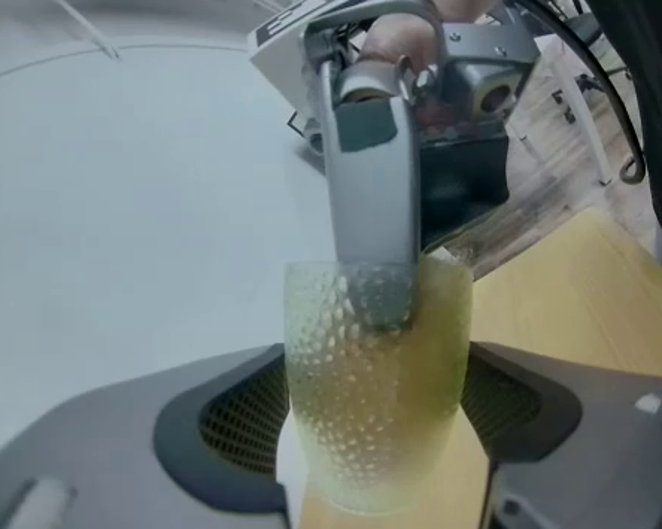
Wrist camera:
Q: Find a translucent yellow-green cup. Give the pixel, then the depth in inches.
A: x=377, y=389, 2.4in
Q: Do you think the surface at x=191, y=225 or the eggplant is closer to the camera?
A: not in view
